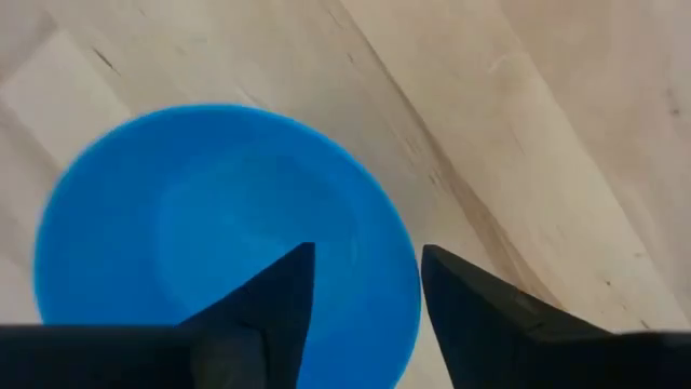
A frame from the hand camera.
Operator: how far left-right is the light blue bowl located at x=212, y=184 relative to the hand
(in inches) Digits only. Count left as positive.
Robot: 2.4
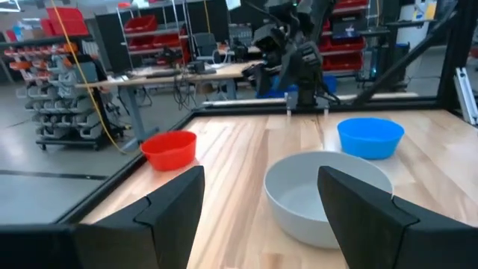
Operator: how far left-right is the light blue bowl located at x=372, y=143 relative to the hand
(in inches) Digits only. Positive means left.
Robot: -9.3
